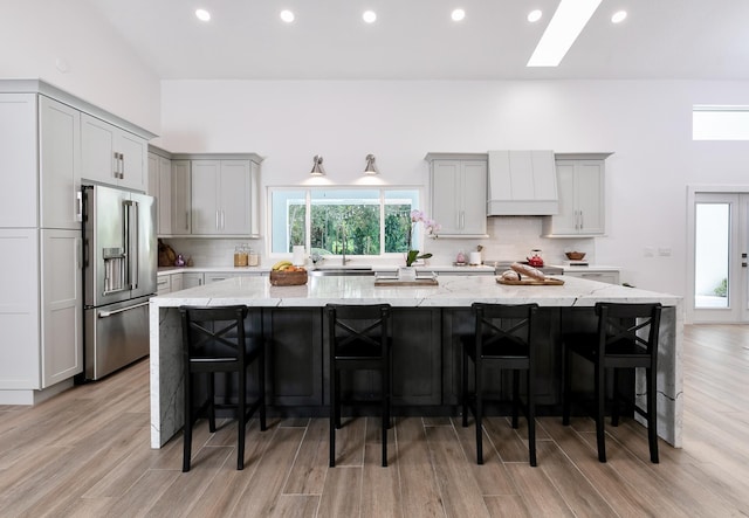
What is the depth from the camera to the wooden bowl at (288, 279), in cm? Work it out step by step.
Opposite edges: (269, 278), (308, 278)
True span parallel to the image plane ~ 28.8 cm
Span in pixels = 308 - 269 = 39 px
Focal length ~ 390 px
Depth = focal length * true span / span in pixels = 390 * 28.8 / 39 = 288.0 cm
